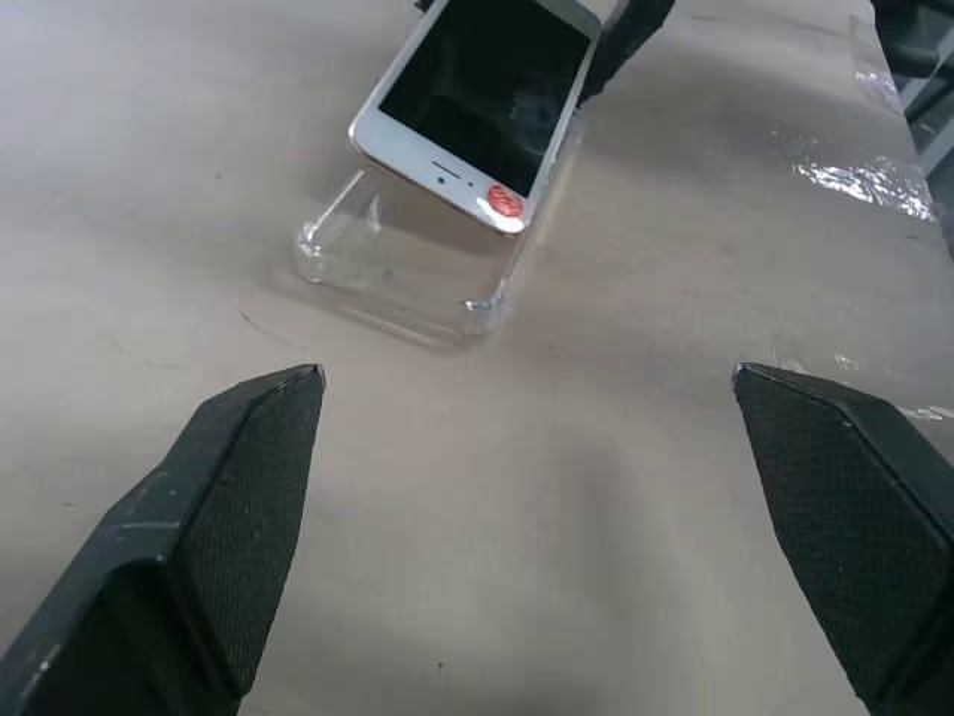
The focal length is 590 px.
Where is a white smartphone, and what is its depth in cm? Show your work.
Pixel: (468, 112)
Endpoints: (407, 42), (565, 132)
Size in pixels = √((565 - 407)² + (132 - 42)²) = 182 px
True size ≈ 5.5 cm
Depth = focal length × true size / size in pixels = 590 × 5.5 / 182 = 17.8 cm
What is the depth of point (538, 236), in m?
0.18
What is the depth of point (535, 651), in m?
0.11
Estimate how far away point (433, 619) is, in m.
0.11
